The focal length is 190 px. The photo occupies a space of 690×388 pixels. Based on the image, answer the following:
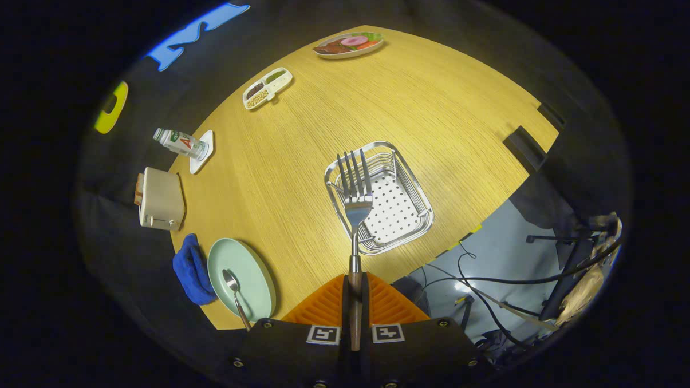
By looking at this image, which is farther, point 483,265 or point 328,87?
point 483,265

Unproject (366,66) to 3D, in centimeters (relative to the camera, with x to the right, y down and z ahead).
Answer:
(4.1, -32.5, 31.8)

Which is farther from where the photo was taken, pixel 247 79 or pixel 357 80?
pixel 247 79

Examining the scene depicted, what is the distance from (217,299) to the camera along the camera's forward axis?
31.0cm

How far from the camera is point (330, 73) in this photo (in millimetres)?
349

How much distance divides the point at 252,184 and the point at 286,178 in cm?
8.5

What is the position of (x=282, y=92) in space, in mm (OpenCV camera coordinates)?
(-161, -296, 391)

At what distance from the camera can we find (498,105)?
0.663ft

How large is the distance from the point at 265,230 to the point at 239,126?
34.3 cm

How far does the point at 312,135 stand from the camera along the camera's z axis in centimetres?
30.9

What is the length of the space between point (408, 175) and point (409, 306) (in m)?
0.186

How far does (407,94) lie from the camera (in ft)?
0.871

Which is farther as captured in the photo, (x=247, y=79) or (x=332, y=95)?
(x=247, y=79)

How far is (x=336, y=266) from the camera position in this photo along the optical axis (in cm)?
23.9

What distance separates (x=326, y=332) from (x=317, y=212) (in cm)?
21.6

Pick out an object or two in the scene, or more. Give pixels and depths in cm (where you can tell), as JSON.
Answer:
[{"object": "white coaster", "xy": [196, 162]}, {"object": "blue cloth", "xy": [191, 269]}, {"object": "pale green plate", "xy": [252, 264]}, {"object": "food plate", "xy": [347, 45]}, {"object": "floor", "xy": [491, 271], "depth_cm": 64.3}, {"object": "wire cutlery holder", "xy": [420, 210]}]

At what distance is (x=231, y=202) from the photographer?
34.8 centimetres

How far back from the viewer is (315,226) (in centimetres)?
26.5
